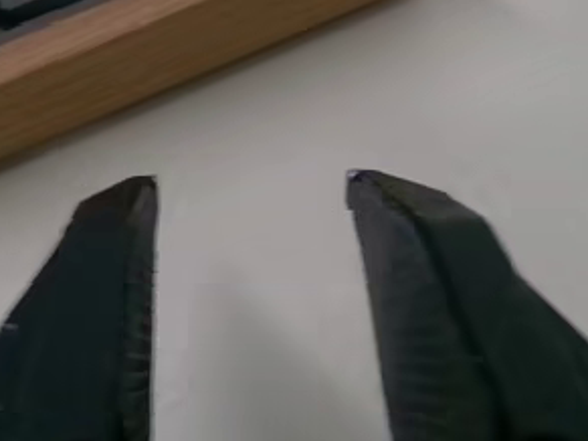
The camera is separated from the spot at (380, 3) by 0.19 m.
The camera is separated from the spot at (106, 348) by 0.07 m.
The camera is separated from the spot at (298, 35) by 0.18 m.
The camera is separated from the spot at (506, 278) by 0.08 m.
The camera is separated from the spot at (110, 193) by 0.09 m.
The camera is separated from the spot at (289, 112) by 0.17 m.
